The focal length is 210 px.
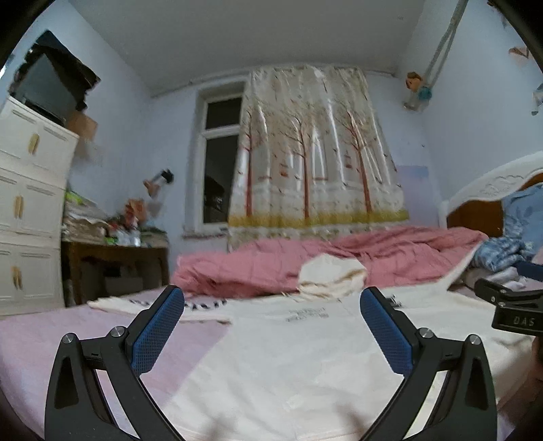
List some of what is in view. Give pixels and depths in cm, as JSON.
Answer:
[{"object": "hoodie", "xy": [288, 366], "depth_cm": 26.4}]

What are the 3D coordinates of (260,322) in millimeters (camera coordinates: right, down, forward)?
(-24, 240, 479)

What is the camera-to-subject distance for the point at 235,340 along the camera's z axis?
0.368 m

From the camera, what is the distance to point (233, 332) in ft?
1.341

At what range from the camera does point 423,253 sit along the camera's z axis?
0.768m

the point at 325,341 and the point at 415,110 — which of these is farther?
the point at 415,110

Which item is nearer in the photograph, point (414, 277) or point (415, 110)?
point (414, 277)

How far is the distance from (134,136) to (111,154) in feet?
1.419

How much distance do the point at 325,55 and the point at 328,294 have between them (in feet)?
7.340

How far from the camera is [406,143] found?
1520mm

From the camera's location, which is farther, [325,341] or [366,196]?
[366,196]

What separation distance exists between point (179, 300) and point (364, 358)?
11.96 inches

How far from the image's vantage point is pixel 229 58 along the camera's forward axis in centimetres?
164.1

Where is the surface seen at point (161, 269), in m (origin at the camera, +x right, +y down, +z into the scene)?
(-0.888, 0.352, 1.507)

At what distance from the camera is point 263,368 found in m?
0.262

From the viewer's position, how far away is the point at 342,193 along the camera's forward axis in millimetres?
1392

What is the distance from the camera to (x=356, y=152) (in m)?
1.485

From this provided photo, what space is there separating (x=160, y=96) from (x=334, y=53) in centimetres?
206.3
